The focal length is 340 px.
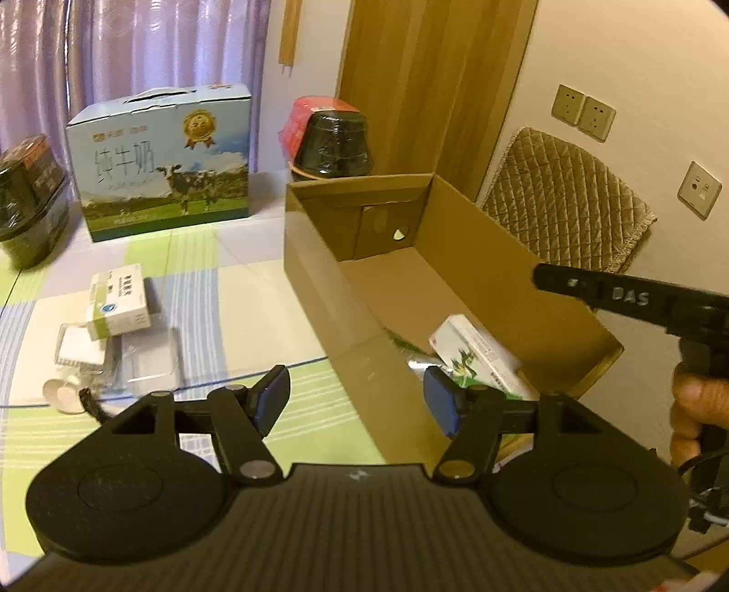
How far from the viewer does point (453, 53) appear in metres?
0.61

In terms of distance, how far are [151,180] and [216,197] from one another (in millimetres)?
107

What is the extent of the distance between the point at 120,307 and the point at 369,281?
31.0 cm

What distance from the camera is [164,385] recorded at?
0.967ft

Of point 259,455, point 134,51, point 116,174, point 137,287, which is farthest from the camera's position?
point 134,51

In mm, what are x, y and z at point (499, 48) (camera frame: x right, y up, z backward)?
(349, 602, -636)

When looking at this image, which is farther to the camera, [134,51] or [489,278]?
[134,51]

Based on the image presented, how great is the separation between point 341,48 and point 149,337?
0.60 metres

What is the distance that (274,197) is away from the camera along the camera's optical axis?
0.58 metres

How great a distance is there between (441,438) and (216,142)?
0.45 m

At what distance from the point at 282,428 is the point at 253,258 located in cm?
24.8

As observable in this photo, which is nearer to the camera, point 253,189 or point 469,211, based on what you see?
point 469,211

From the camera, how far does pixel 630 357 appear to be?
60.4 centimetres

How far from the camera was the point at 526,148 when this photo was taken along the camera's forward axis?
0.71 m

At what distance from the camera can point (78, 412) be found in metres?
0.24

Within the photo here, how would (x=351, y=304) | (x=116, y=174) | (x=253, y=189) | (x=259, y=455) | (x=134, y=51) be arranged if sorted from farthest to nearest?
(x=134, y=51) > (x=253, y=189) > (x=116, y=174) > (x=351, y=304) > (x=259, y=455)

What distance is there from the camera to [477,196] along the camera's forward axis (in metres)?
0.97

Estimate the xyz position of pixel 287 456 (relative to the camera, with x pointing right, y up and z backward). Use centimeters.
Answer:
(-6.3, -14.6, -27.3)

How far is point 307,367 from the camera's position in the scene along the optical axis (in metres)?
0.35

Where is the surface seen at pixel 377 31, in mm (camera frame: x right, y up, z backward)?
(36, 507, -523)

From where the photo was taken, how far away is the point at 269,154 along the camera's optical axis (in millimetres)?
1172

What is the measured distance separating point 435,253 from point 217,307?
1.014 ft

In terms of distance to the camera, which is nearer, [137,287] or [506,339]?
[137,287]
